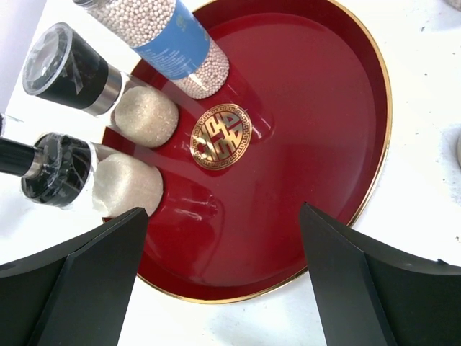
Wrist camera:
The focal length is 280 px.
The axial distance from the jaws to the gold emblem at (223, 138) is 5 inches.
